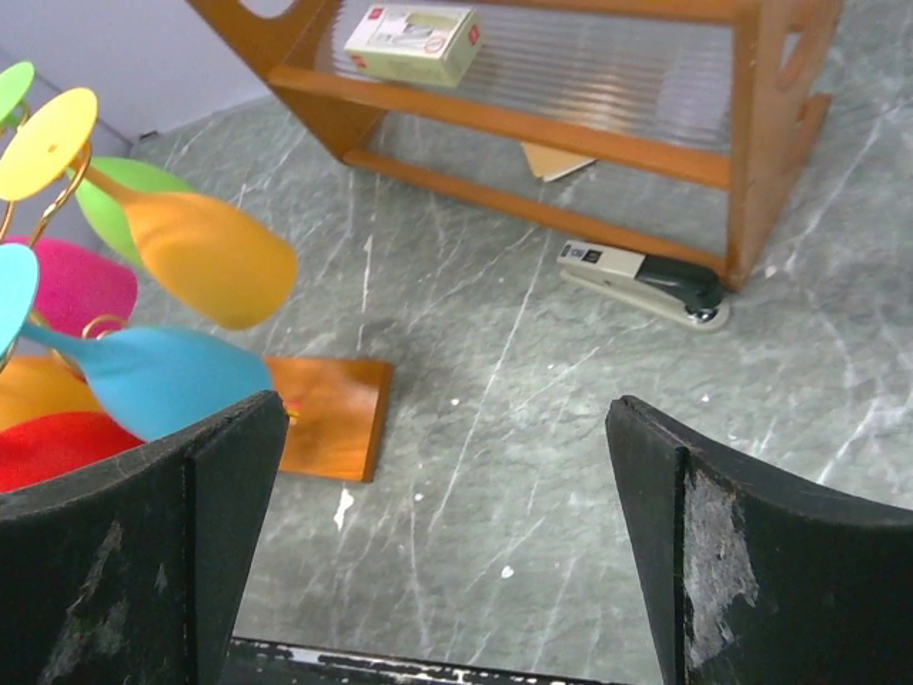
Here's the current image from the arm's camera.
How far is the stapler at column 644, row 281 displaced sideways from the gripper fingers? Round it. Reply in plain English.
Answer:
Something like 15cm right.
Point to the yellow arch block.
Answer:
I can't find the yellow arch block in this picture.
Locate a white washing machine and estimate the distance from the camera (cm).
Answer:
I'd need a view that shows the white washing machine, and this one doesn't.
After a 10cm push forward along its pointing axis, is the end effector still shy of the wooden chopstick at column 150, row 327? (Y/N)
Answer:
There isn't a wooden chopstick in this view.
